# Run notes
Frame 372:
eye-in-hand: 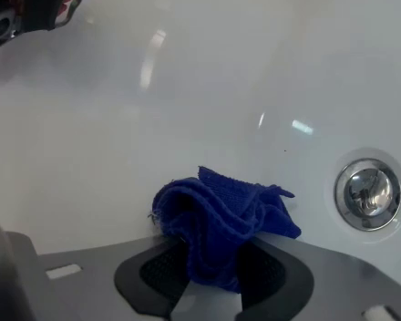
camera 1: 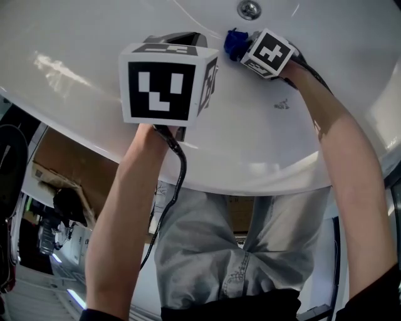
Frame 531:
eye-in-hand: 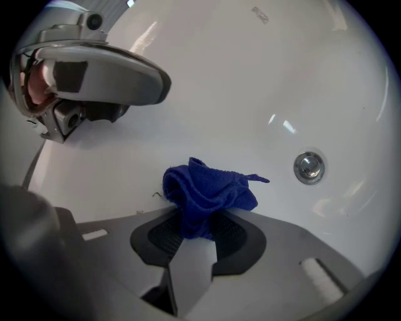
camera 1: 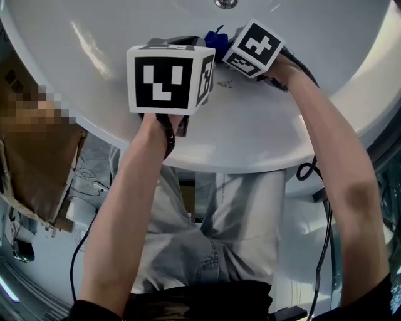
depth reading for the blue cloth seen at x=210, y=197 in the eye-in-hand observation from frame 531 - 8.2 cm
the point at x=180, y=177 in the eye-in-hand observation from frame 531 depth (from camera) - 8.5 cm
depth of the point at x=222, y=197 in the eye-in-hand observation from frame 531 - 8.1 cm
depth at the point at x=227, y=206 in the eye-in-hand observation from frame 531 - 8.5 cm
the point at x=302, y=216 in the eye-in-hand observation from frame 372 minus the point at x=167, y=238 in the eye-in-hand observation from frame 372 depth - 3.1 cm
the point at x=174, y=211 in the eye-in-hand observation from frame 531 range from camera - 8.1 cm
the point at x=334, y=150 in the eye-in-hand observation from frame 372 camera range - 11.4 cm
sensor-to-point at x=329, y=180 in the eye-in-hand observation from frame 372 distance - 11.2 cm
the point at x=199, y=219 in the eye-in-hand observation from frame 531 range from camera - 8.1 cm
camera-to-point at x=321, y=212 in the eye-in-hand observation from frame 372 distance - 10.8 cm
